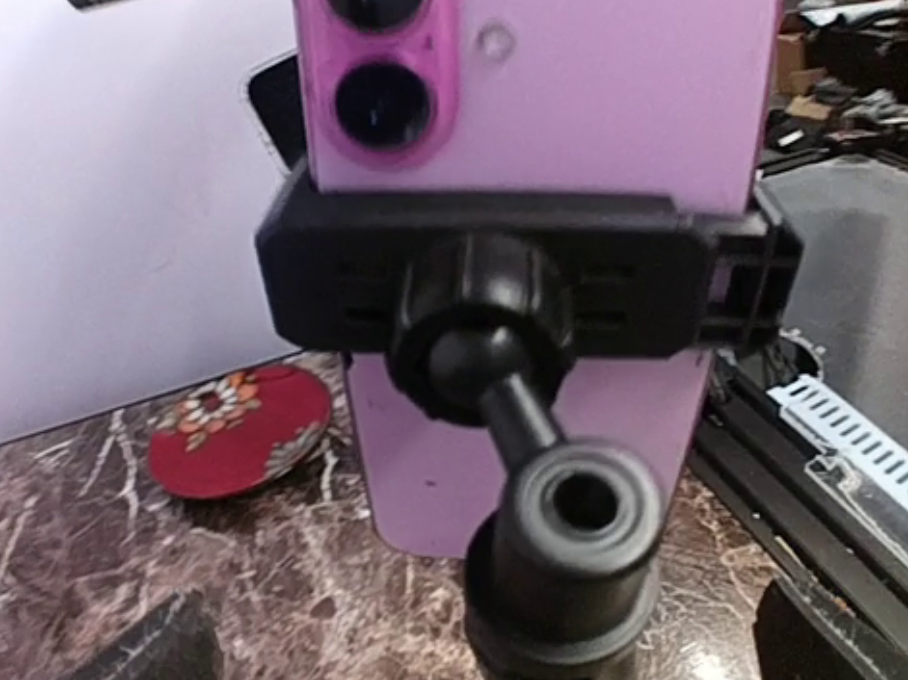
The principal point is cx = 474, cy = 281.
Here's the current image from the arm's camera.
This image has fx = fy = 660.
Q1. What translation, in mm, carries the fingertip point onto the pink phone? Express it along the camera axes: x right, y down, z forward.
A1. [7, -89, -4]

